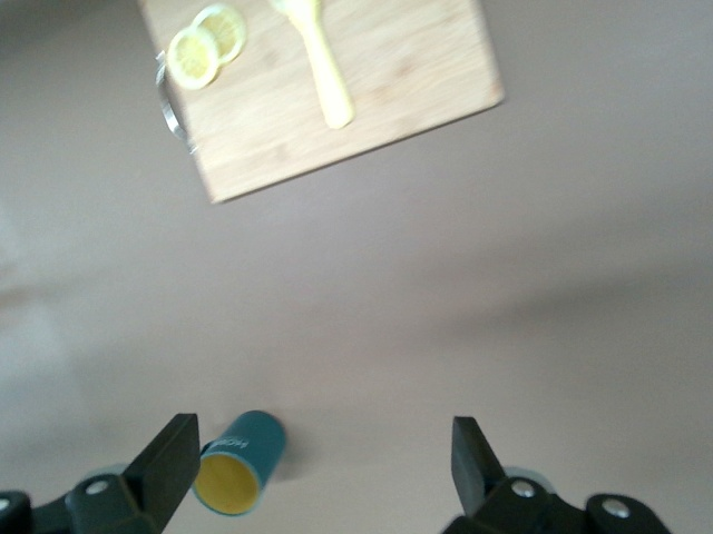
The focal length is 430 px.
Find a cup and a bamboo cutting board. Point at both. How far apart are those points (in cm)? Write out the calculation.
Cup: at (238, 462), depth ≈ 49.7 cm
Bamboo cutting board: at (414, 58), depth ≈ 43.8 cm
Gap across the image ≈ 48.2 cm
Depth gap = 49.7 - 43.8 = 5.9 cm
Distance = sqrt(gap across the image^2 + depth gap^2) = sqrt(48.2^2 + 5.9^2) = 48.6 cm
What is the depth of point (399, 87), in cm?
44.6
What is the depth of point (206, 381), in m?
0.561
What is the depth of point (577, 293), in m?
0.466
